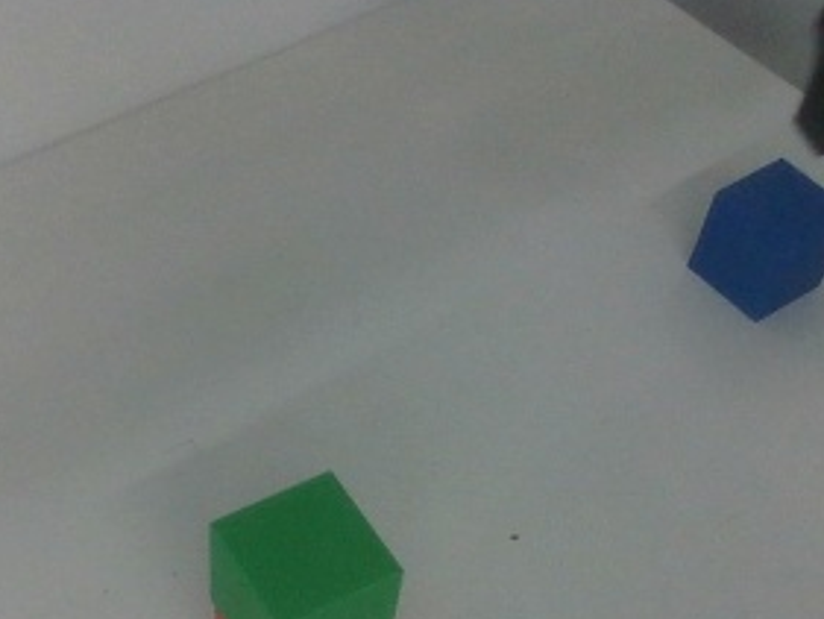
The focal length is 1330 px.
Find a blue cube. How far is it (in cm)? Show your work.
Location: (769, 236)
Edge pixels: (722, 294), (814, 180)
Apparent size = sqrt((814 - 722)^2 + (294 - 180)^2) = 146 px
Actual size: about 7.0 cm
Distance = focal length * actual size / apparent size = 1330 * 7.0 / 146 = 63.8 cm
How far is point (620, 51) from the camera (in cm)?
83.1
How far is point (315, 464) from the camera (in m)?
0.625
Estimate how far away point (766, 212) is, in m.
0.651
